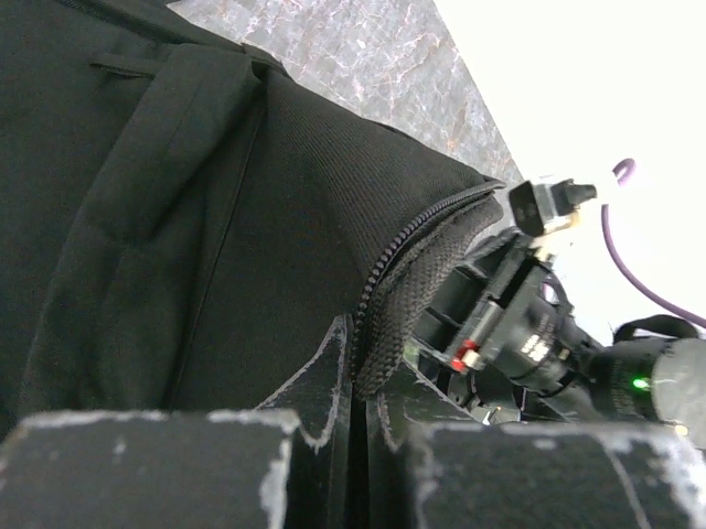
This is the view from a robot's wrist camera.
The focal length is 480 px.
### Compute the norm of the vector from the surface at (51,64) to the surface at (230,227). (Unit: millimetres) Tell me briefly.
Just about 138 mm.

### The surface at (504,237) vs the surface at (653,123): is the first one nearer the camera?
yes

### In the actual world, the surface at (527,342) is how far from the surface at (551,197), in millimetres? Tell me briefly.
It comes to 103 mm.

### Can you tell how far the surface at (51,64) is from the camera, in millimetres? Tell me briefly.
The surface at (51,64) sits about 283 mm away.

### What is the depth value of the surface at (207,132), in millimetres? Tell me briefly.
That's 313 mm.

### how far is the surface at (653,123) from the surface at (504,237) in real life
(Unit: millimetres) Tell me briefly.
Close to 383 mm.

### Along the viewing direction, how far away is the surface at (230,227), in millimetres? Tell me briefly.
I'd estimate 321 mm.

### distance camera the surface at (527,342)
(Unit: millimetres) Tell me briefly.
297 mm from the camera.

